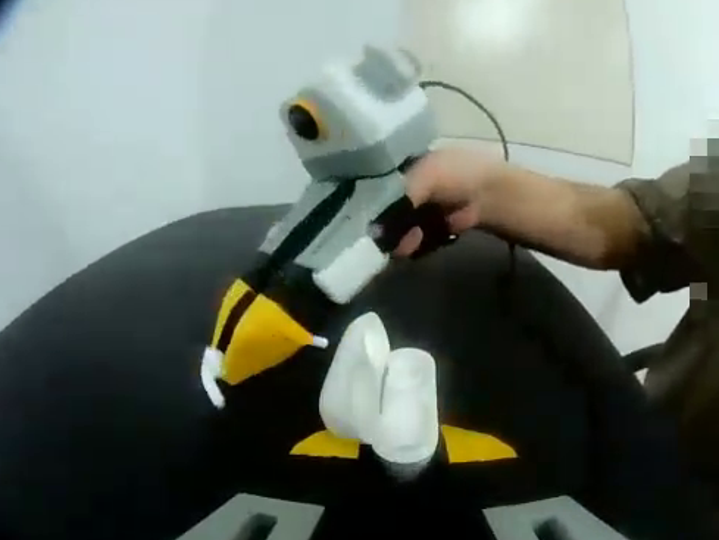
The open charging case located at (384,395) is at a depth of 0.096 m.
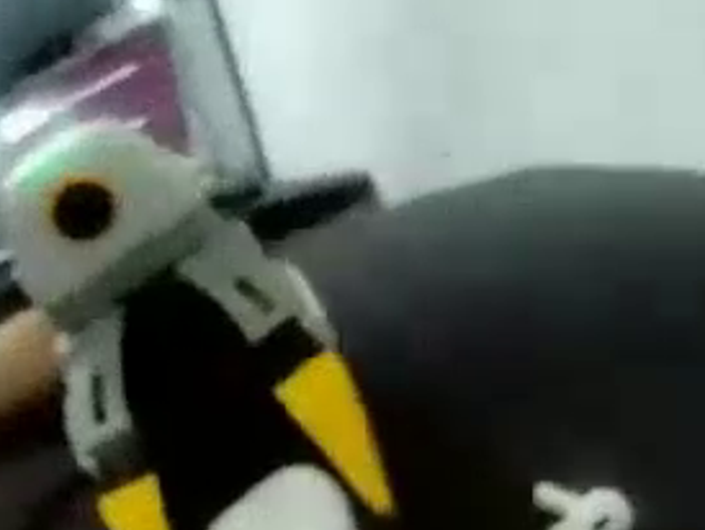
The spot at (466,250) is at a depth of 0.405 m.
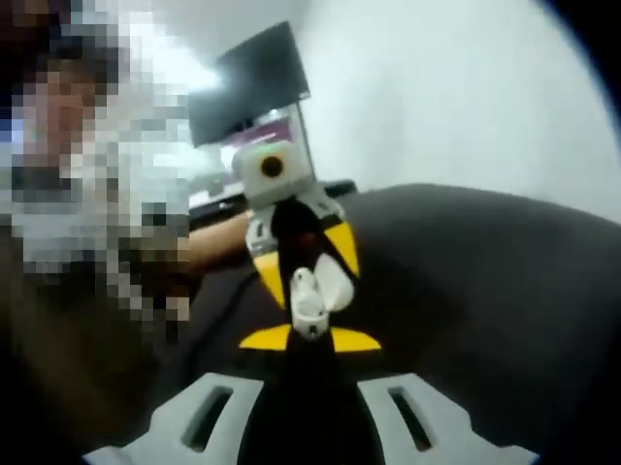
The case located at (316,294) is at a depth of 0.128 m.
